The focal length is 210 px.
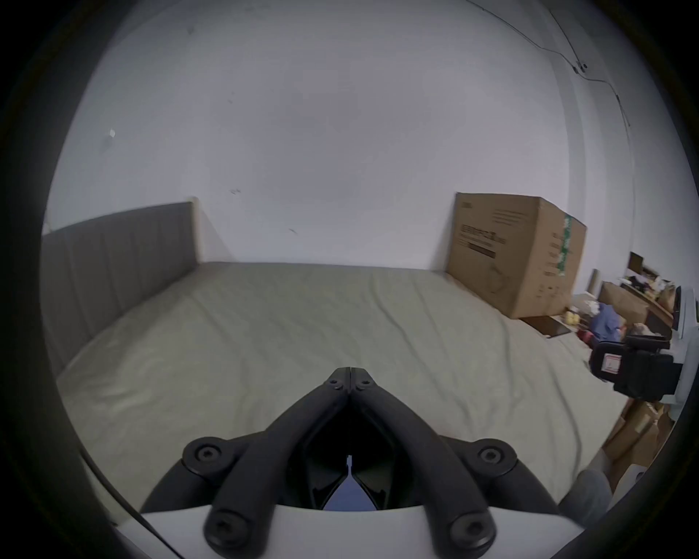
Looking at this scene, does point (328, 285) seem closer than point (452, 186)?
Yes

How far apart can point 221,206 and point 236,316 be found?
751 mm

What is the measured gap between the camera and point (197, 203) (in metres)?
0.926

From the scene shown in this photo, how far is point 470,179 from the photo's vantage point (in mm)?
1038

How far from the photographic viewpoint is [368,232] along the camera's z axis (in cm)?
110.8

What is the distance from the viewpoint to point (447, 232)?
3.776 ft

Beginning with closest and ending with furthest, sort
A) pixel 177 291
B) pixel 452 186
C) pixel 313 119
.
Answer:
pixel 177 291 → pixel 313 119 → pixel 452 186

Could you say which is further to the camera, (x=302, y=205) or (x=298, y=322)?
(x=302, y=205)

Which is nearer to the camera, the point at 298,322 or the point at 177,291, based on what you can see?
the point at 298,322

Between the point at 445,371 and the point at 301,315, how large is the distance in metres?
0.427

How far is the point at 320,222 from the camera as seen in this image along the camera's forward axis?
41.86 inches

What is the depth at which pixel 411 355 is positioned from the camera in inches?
18.41

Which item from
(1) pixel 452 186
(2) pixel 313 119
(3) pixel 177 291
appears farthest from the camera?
(1) pixel 452 186

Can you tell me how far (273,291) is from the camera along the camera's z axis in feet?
2.450

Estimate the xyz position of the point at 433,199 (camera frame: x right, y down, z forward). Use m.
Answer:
(0.484, -0.467, 1.072)

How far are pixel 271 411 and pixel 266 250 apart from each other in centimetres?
94.1

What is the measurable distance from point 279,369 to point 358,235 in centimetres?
85.8

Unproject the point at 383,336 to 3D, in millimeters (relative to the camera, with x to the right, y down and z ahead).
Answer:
(92, 152, 538)

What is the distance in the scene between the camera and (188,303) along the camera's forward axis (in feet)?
1.912

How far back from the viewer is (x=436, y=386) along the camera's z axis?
1.219 ft

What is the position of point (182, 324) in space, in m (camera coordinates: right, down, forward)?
(-0.492, 0.132, 0.471)

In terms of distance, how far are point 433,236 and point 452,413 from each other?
3.411 feet

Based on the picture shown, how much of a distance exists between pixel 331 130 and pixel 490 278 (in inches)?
42.17
